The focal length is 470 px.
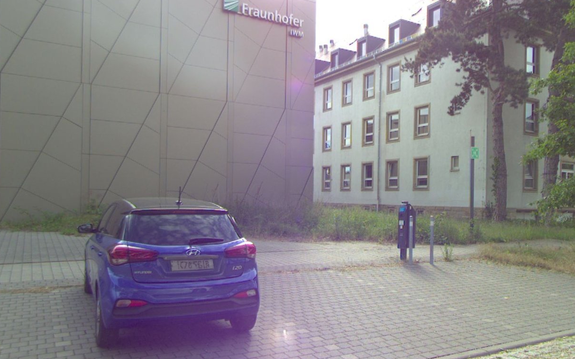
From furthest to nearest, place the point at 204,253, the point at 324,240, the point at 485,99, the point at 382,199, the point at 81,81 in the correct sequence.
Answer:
the point at 382,199 → the point at 485,99 → the point at 81,81 → the point at 324,240 → the point at 204,253

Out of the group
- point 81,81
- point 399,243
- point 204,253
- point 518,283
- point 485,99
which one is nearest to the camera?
point 204,253

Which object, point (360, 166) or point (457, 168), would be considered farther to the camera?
point (360, 166)

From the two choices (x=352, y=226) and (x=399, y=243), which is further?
(x=352, y=226)

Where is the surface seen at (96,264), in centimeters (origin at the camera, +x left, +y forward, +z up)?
(188, 463, -80)

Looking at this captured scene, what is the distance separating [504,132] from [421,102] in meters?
5.87

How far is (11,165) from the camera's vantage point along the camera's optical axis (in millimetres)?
15859

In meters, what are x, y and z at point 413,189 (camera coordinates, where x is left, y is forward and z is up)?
(-8.72, 32.08, -0.65)

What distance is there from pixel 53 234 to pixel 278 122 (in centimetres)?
1042

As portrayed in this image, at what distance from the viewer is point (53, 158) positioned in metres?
16.4

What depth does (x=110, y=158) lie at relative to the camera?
17331 mm

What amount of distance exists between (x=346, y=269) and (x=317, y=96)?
1388 inches

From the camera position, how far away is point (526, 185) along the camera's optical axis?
95.0ft

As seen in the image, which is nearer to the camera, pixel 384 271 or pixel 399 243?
pixel 384 271

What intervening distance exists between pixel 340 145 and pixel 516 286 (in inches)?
1263

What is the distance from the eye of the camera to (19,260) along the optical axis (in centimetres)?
943

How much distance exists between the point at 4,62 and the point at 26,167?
342 cm

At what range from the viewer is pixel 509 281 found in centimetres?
867

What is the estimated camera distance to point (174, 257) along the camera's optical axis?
15.0ft

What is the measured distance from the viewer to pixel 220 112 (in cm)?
1941

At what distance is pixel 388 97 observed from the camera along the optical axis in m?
34.7

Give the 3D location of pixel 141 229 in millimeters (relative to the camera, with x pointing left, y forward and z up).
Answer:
(1578, 5118, -524)

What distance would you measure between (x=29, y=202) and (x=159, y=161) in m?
4.54
